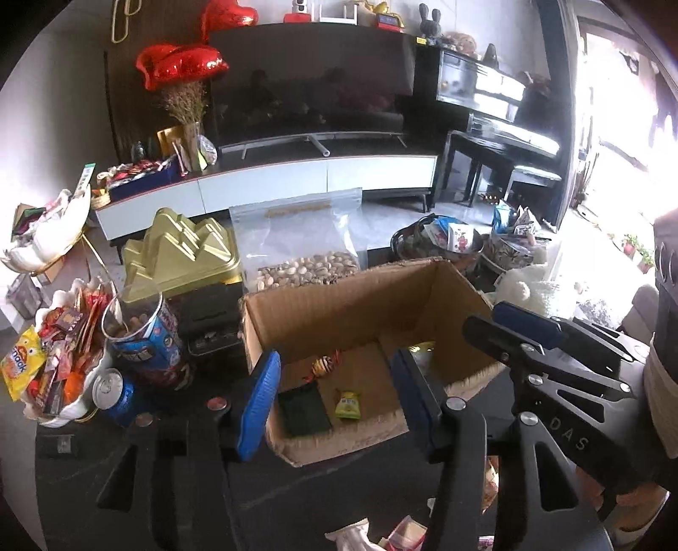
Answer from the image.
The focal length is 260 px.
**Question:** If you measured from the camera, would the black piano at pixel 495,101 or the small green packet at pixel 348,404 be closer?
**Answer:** That's the small green packet.

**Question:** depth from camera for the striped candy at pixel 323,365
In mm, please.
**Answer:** I'd say 336 mm.

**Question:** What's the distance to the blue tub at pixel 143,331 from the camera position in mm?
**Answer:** That's 226 mm.

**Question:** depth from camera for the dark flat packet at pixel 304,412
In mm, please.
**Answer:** I'd estimate 295 mm.

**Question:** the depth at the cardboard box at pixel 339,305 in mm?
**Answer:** Approximately 293 mm.

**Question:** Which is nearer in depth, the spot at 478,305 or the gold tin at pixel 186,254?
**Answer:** Pretty sure it's the spot at 478,305.

